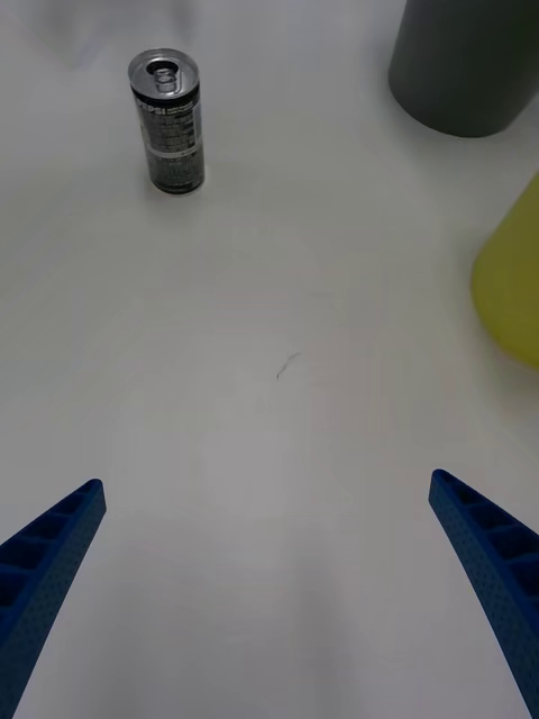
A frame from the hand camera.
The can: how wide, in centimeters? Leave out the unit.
4.7
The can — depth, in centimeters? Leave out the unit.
32.8
